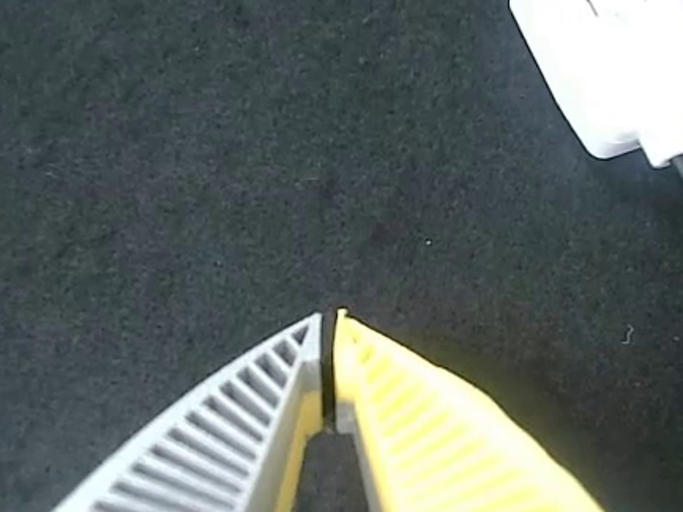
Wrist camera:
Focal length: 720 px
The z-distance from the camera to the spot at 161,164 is 0.169 metres.
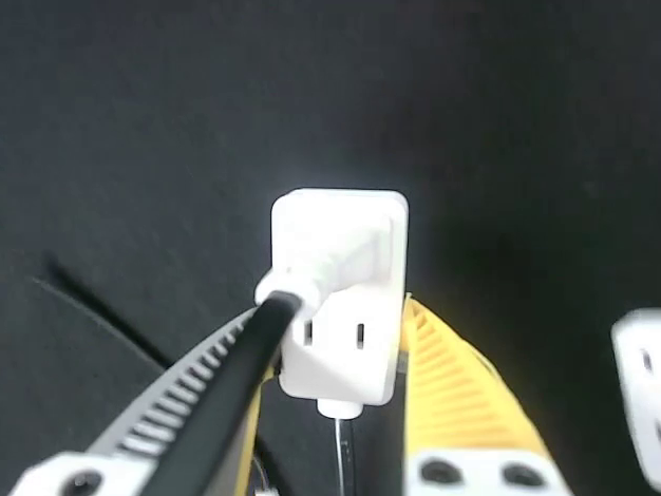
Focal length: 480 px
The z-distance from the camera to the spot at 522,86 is 0.170 metres.
